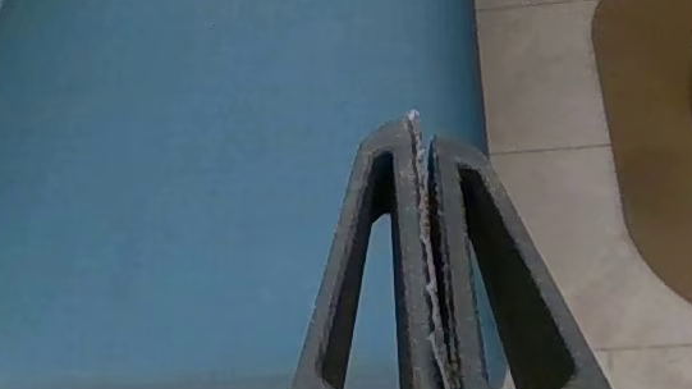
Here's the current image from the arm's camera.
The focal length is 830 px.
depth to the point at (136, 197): 74.3 centimeters
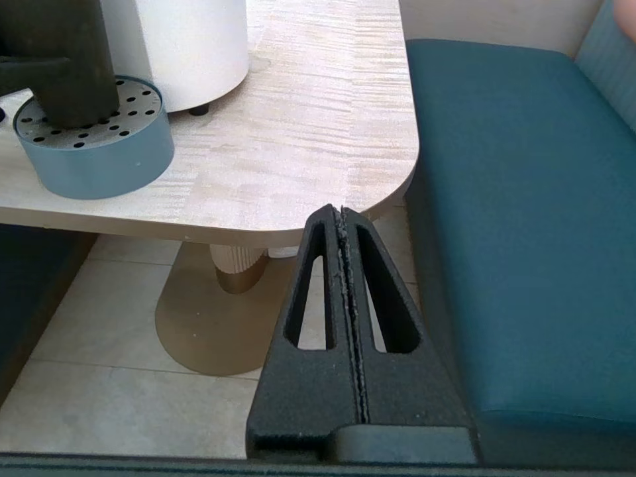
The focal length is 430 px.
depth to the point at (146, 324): 107.3 centimeters
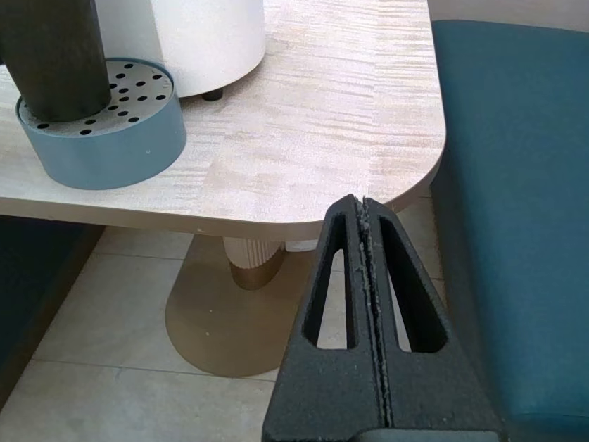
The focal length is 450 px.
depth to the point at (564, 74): 108.1 centimeters
